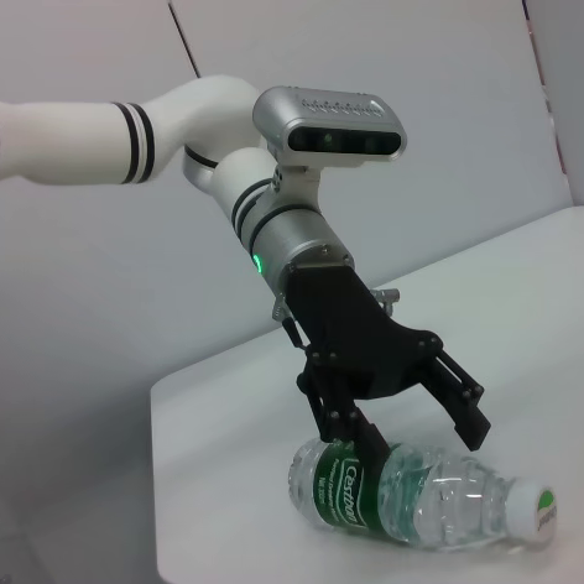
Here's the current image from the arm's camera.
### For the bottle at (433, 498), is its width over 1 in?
yes

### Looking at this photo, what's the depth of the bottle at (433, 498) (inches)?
17.5

